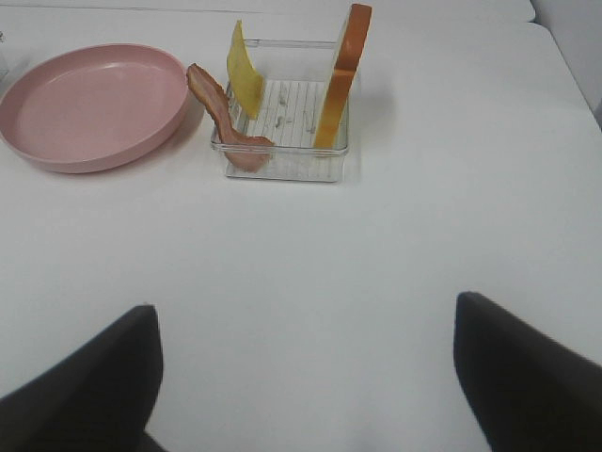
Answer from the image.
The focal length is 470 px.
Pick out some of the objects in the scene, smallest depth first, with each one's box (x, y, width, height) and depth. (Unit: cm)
pink plate: [0, 44, 188, 129]; 54.5 cm
clear plastic basket: [212, 40, 137, 142]; 58.4 cm

